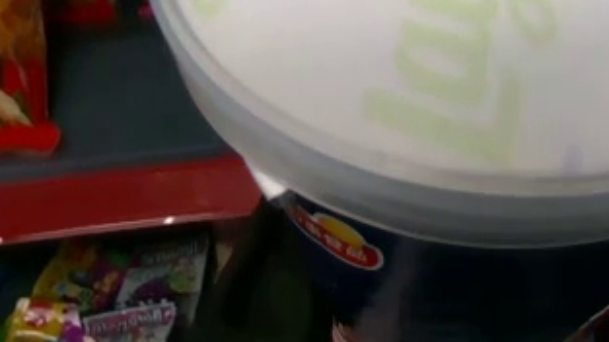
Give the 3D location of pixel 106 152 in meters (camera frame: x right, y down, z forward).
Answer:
(-0.123, -0.011, 0.427)

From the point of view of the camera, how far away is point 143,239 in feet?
2.98

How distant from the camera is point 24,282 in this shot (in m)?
0.89

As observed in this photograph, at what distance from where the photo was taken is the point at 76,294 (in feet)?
2.79

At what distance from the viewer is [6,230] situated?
0.43 metres

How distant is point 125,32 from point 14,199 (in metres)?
0.17

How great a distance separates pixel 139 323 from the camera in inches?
30.62

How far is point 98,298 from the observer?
0.84 meters

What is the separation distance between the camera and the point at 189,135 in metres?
0.42

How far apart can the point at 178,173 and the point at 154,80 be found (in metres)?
0.10

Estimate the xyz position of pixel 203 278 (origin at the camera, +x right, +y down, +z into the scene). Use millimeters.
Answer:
(-123, 137, 831)

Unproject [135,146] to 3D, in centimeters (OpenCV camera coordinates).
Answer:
(-10.5, -1.5, 42.5)

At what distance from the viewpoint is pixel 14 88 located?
439 mm

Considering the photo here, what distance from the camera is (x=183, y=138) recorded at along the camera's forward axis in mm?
422
